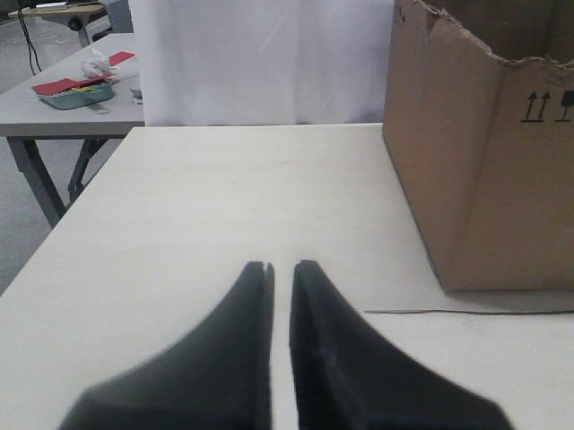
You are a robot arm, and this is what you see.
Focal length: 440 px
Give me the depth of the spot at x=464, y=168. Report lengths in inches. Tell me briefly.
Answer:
Roughly 12.1 inches.
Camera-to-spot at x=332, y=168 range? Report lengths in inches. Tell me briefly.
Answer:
Estimated at 21.8 inches.
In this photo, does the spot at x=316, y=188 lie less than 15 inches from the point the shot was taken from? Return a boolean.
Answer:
False
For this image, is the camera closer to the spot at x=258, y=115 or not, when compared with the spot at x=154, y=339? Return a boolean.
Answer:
False
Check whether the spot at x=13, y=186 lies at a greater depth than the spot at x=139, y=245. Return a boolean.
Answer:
True
